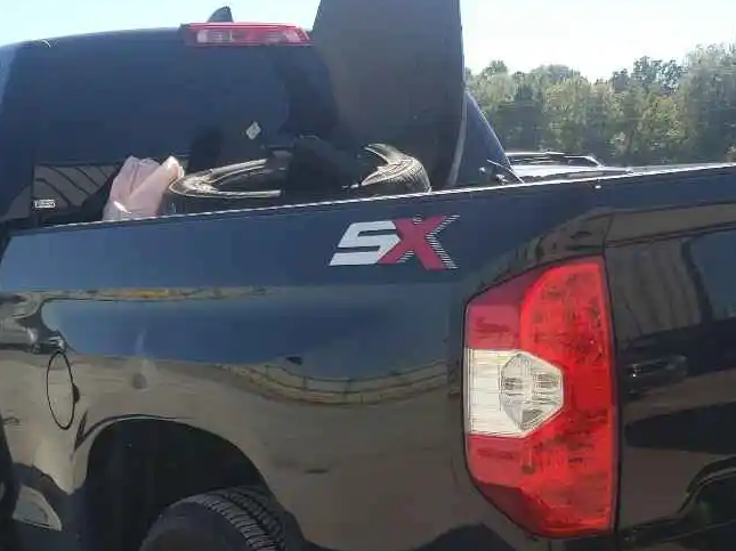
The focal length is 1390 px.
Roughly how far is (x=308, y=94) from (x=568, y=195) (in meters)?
2.70

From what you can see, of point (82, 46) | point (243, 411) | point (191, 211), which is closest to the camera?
point (243, 411)

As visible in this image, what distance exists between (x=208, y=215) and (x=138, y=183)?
4.03 feet

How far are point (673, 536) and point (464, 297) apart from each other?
592 mm

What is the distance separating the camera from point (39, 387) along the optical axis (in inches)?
153

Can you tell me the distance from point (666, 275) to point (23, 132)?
2626 millimetres

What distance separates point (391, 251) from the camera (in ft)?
8.68

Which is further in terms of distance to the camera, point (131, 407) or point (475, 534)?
point (131, 407)

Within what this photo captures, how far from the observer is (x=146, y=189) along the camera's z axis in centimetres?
434

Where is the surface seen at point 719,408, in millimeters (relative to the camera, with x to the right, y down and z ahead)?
(654, 246, 2536)

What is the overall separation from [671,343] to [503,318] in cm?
32

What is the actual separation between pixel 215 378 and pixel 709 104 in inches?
2917

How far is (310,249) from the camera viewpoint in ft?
9.42

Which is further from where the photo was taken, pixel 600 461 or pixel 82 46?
pixel 82 46

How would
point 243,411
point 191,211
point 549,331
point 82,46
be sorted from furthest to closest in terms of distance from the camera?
point 82,46 > point 191,211 > point 243,411 > point 549,331

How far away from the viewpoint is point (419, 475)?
2.57m

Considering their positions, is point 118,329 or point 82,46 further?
point 82,46

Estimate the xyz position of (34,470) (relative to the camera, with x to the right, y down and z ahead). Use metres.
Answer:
(-0.95, 0.56, 4.03)

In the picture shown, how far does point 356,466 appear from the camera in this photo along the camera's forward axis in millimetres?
2691

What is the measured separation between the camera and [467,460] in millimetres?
2486

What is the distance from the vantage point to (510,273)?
7.97ft

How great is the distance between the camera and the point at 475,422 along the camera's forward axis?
2.47 metres

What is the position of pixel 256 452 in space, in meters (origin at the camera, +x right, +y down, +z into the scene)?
(-0.24, 0.38, 2.97)
